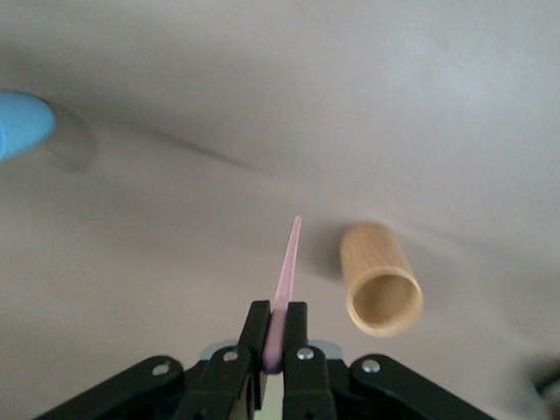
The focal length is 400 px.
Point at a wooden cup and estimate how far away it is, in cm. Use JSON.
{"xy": [385, 293], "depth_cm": 49.2}
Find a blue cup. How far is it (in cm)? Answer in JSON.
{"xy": [13, 120], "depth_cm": 42.3}
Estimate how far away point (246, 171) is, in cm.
51.4
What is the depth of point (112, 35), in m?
0.470
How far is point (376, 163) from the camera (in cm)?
50.2
